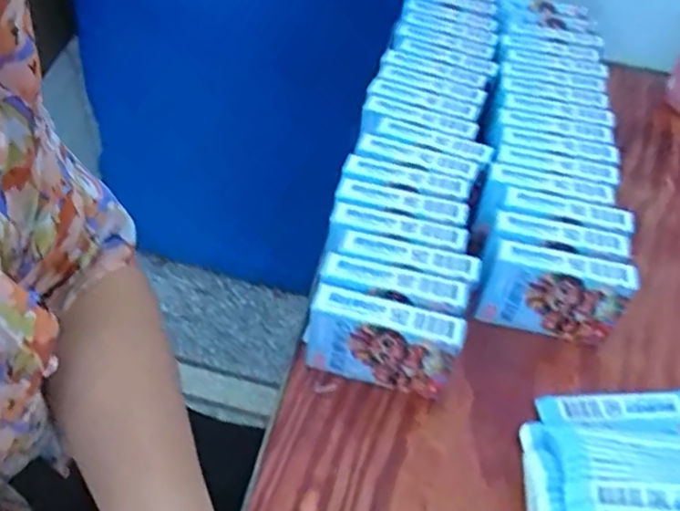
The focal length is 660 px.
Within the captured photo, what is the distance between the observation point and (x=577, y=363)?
465 millimetres

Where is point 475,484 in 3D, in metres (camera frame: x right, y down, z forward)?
(0.081, 0.137, 0.393)

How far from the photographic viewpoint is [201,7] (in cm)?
99.2

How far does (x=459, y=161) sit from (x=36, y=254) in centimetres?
30.4

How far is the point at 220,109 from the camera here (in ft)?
3.623

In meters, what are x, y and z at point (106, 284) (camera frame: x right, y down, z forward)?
(-0.125, 0.015, 0.350)

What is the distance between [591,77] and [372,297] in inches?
13.15

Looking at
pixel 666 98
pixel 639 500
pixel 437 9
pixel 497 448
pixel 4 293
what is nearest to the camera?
pixel 4 293

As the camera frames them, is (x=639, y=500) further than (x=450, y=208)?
No

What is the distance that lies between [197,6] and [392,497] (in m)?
0.837

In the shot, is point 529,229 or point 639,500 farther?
point 529,229

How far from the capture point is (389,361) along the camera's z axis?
407 millimetres

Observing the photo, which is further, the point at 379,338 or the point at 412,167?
the point at 412,167

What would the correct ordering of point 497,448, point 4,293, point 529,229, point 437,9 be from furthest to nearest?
point 437,9 → point 529,229 → point 497,448 → point 4,293

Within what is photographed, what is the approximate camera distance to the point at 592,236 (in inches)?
17.67

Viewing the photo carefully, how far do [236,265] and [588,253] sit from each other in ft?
3.025

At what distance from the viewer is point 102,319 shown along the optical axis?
34.2 centimetres

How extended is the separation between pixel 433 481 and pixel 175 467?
0.162m

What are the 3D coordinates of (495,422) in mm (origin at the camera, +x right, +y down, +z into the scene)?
(100, 107, 421)

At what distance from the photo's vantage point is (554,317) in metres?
0.455

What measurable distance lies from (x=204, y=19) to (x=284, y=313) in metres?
0.538

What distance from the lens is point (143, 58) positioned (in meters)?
1.087

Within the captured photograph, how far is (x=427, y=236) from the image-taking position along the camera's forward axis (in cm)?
43.6
